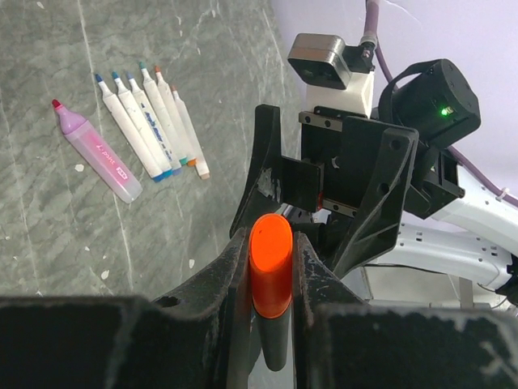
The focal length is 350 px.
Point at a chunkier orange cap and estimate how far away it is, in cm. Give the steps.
Pixel: (270, 232)
Opposite edges: (271, 214), (271, 318)
Span in pixels = 318 − 214 = 104 px
Physical span ≈ 3.7 cm
Depth = focal length × physical span / span in pixels = 350 × 3.7 / 104 = 12.5 cm
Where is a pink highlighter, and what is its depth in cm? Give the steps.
Pixel: (80, 133)
Opposite edges: (52, 102), (137, 196)
Span in pixels = √((137 − 52)² + (196 − 102)²) = 127 px
Physical span ≈ 10.2 cm
Depth = focal length × physical span / span in pixels = 350 × 10.2 / 127 = 28.1 cm
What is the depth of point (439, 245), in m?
0.490
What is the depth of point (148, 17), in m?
0.373
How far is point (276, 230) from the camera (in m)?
0.124
